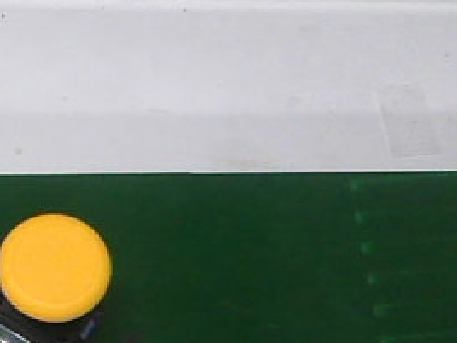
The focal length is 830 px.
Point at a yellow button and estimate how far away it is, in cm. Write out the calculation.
Pixel: (53, 258)
Endpoints: (53, 214), (53, 321)
Size in pixels = 321 - 214 = 107 px
True size ≈ 3.9 cm
Distance = focal length * true size / size in pixels = 830 * 3.9 / 107 = 30.3 cm
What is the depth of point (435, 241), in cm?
38.2
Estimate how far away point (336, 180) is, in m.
0.389
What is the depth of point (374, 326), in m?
0.363
